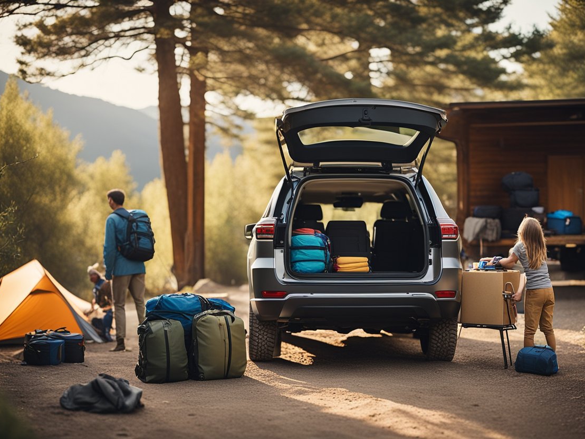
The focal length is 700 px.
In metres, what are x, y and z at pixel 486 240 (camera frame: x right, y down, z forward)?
(3.76, 0.40, 13.66)

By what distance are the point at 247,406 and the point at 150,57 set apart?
12.9 metres

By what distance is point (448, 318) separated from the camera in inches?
242

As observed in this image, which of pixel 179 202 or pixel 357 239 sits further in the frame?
pixel 179 202

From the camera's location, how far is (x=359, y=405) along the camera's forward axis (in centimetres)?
483

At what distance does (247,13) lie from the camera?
1508 centimetres

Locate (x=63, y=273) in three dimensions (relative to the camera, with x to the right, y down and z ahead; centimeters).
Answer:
(-602, 142, 1843)

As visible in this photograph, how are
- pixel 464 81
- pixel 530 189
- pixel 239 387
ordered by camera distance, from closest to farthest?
1. pixel 239 387
2. pixel 530 189
3. pixel 464 81

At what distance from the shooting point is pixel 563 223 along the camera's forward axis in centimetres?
1360

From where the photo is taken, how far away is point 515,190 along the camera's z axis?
1416cm

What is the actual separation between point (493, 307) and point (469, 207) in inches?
360

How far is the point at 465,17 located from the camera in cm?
1971

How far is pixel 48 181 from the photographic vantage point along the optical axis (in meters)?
18.0

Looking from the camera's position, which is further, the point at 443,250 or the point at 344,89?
the point at 344,89

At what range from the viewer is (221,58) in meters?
15.2

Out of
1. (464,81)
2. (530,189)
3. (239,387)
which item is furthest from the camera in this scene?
(464,81)

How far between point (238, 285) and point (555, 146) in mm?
13946

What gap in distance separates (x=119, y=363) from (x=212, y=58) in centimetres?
973

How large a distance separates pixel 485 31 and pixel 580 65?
10.3 feet

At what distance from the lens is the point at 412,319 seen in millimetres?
6096

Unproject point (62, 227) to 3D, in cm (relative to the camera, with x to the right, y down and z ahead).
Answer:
(-590, 20, 1802)

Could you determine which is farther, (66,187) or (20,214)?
(66,187)

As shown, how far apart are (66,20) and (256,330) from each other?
9788mm
